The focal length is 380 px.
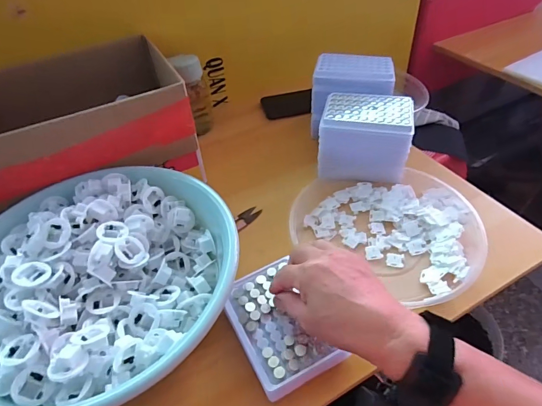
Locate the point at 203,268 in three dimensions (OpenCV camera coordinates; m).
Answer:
(-0.084, 0.082, 0.468)

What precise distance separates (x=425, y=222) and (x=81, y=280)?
0.454 meters

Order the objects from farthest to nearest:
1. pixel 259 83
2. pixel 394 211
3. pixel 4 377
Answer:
pixel 259 83
pixel 394 211
pixel 4 377

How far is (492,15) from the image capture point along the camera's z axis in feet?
3.834

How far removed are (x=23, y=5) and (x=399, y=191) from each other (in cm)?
124.9

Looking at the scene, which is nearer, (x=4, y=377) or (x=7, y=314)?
(x=4, y=377)

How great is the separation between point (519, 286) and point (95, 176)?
3.773 ft

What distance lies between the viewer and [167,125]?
1.841 ft

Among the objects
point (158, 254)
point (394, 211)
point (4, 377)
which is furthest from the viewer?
point (394, 211)

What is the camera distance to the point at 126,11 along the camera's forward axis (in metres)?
1.139

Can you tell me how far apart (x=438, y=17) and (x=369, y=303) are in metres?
1.026

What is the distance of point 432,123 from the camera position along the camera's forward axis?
2.832 feet

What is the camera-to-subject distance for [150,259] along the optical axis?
1.529ft

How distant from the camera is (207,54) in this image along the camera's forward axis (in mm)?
1193

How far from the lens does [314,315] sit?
342 mm

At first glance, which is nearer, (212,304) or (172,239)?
(212,304)

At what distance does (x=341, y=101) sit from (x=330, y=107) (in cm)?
2.6

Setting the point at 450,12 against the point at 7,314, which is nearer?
the point at 7,314

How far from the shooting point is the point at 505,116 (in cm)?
159.1

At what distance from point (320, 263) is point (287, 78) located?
1.000 m

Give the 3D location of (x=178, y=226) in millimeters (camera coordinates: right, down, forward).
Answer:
(-121, 31, 487)

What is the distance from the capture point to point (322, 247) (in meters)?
0.404

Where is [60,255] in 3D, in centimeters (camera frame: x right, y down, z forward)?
(-23.7, 5.9, 42.3)
